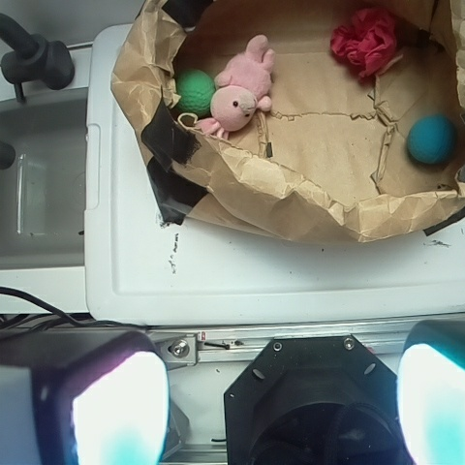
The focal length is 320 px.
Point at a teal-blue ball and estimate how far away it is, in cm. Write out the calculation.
Position in the image: (432, 138)
Edges: (431, 116), (431, 164)
Span in pixels = 164 - 116 = 48 px
Actual span ≈ 4.0 cm
Depth = focal length × actual span / span in pixels = 320 × 4.0 / 48 = 26.7 cm
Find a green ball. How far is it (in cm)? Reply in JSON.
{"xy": [195, 84], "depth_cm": 26.1}
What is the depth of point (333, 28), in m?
0.289
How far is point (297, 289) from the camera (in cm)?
28.3
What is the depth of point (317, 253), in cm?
28.5
